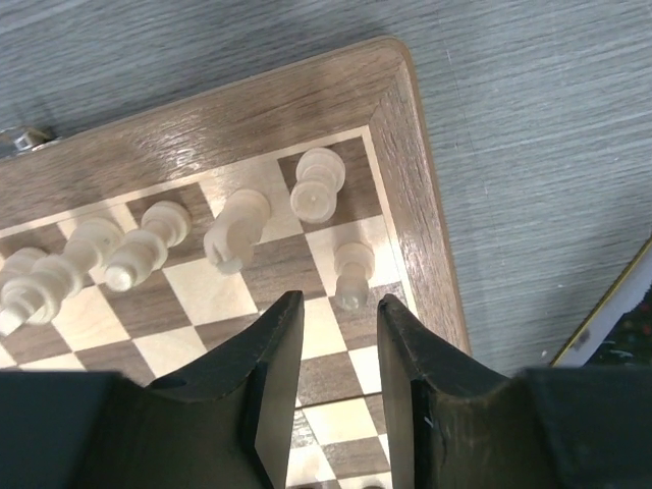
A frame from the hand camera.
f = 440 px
Input: Q: distance between the surface at column 492, row 204 and the surface at column 361, row 127?
Output: approximately 7.2cm
Input: Give me the range from the camera to the surface at column 143, row 237.
Output: approximately 14.5cm
Input: Determine whether the surface at column 240, row 374 is positioned at a distance of less than 20cm from the camera. Yes or no?
Output: yes
Input: Could you estimate how far the surface at column 231, row 169 is from the camera?
Output: approximately 15.9cm
Input: Looking at this photo, what's the depth of the surface at column 311, row 359?
Output: approximately 19.8cm
Input: how much further is the surface at column 492, row 204 than the surface at column 361, row 127 from the cam
Output: approximately 3.5cm
Input: Work out how far the surface at column 231, row 169 is from the surface at column 143, row 237.
Output: approximately 3.8cm
